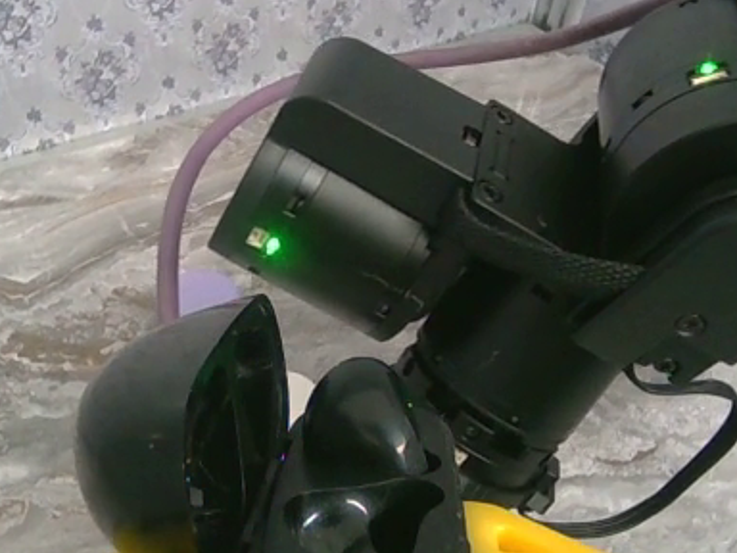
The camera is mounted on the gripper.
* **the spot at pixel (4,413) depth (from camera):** 40 cm
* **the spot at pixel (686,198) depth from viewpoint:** 16 cm
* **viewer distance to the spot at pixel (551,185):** 21 cm
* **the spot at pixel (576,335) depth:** 19 cm
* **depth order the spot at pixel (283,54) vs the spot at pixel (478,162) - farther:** the spot at pixel (283,54)
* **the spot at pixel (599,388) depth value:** 22 cm
